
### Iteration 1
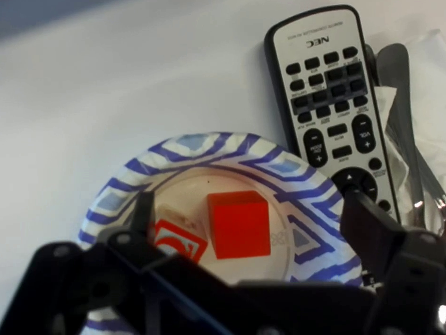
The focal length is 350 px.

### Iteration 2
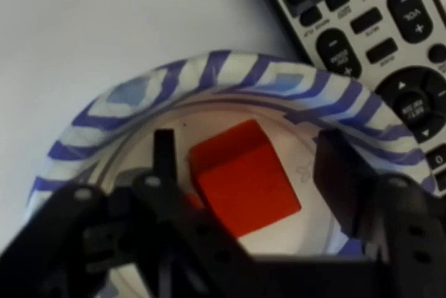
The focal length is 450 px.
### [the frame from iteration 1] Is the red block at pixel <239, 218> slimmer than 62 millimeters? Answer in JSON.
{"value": true}

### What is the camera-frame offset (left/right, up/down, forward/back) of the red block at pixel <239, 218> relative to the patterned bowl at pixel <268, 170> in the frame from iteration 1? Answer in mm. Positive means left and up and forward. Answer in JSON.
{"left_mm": 14, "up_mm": -27, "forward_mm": 7}

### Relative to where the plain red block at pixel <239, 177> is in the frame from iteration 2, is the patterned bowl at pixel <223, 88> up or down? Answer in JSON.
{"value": "up"}

